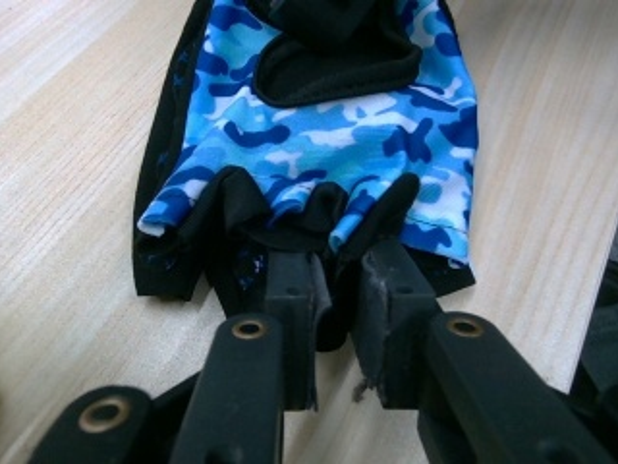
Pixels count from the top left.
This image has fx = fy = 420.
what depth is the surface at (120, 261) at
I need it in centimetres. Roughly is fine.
12 cm.
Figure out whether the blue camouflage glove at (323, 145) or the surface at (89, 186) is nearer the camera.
The blue camouflage glove at (323, 145).
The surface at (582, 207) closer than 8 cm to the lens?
No.
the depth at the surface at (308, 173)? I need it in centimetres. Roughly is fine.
9 cm.
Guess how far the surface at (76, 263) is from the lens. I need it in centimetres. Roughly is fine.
12 cm.
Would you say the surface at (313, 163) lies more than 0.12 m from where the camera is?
No.
